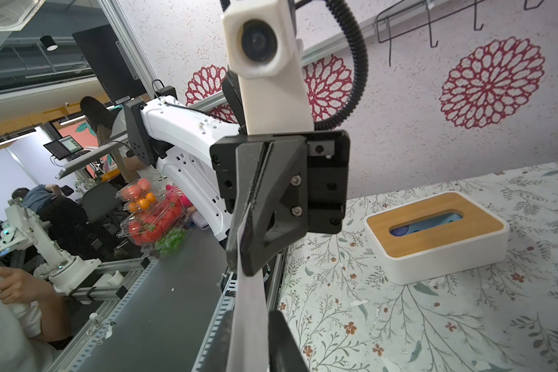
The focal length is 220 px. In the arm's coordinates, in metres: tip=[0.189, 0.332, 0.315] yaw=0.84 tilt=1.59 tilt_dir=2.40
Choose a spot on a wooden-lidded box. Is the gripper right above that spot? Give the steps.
Wooden-lidded box: pixel (437, 236)
Spot straight below the gripper: (254, 324)
Error right in the picture ~ 0.238 m
Error up in the picture ~ 0.250 m
Picture right, in the arm's axes = (cos(yaw), sin(yaw)) = (cos(0.84), sin(0.84)) = (0.667, 0.745)
Picture up, in the arm's axes = (-sin(yaw), cos(yaw)) = (-0.745, 0.667)
Move = error right * picture right + error up * picture up = 0.238 * (0.667, 0.745) + 0.250 * (-0.745, 0.667) = (-0.028, 0.344) m
Goal = tip + move = (0.189, 0.332) + (-0.028, 0.344) = (0.161, 0.676) m
Distance to move = sqrt((-0.028)**2 + 0.344**2) = 0.345 m
Lined up (within 0.02 m)? 0.345 >= 0.02, so no
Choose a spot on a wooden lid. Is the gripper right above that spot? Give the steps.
Wooden lid: pixel (477, 223)
Spot straight below the gripper: (254, 324)
Error right in the picture ~ 0.298 m
Error up in the picture ~ 0.249 m
Picture right, in the arm's axes = (cos(yaw), sin(yaw)) = (cos(0.84), sin(0.84)) = (0.667, 0.745)
Picture up, in the arm's axes = (-sin(yaw), cos(yaw)) = (-0.745, 0.667)
Move = error right * picture right + error up * picture up = 0.298 * (0.667, 0.745) + 0.249 * (-0.745, 0.667) = (0.013, 0.388) m
Goal = tip + move = (0.189, 0.332) + (0.013, 0.388) = (0.202, 0.720) m
Distance to move = sqrt(0.013**2 + 0.388**2) = 0.388 m
Lined up (within 0.02 m)? 0.388 >= 0.02, so no
